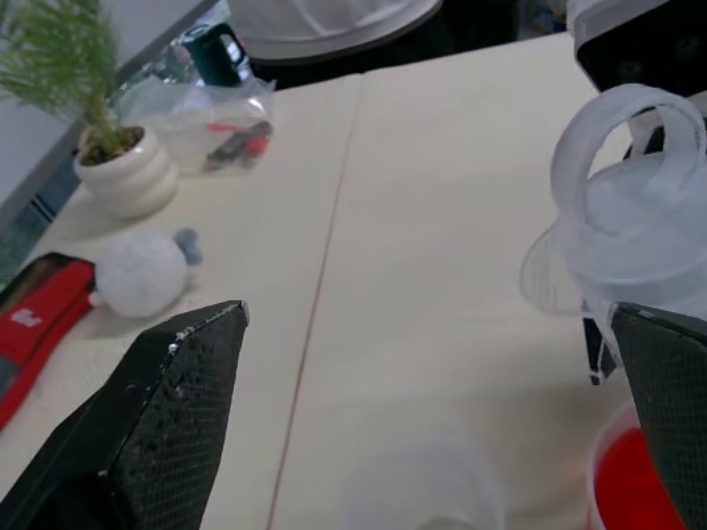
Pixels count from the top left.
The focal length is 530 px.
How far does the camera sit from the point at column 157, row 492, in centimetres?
It's about 6.5cm away.
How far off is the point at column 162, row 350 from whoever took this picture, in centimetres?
7.3cm, roughly.
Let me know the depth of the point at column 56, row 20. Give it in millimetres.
About 517mm from the camera.
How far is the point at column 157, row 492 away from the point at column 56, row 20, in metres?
My estimate is 0.582m.
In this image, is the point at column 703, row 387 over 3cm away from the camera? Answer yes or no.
Yes.
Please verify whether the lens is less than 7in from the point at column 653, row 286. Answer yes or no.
Yes.
